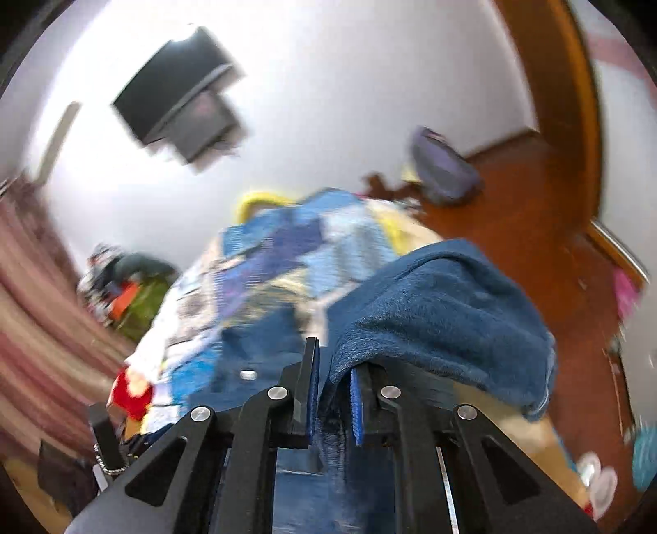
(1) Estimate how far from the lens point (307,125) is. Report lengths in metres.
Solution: 1.275
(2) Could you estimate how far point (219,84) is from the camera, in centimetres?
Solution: 102.0
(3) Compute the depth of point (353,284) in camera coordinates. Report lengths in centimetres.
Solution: 45.0
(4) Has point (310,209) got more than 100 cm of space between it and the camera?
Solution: no
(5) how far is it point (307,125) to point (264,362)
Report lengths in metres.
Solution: 1.350
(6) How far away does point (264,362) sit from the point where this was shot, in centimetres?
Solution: 40.7
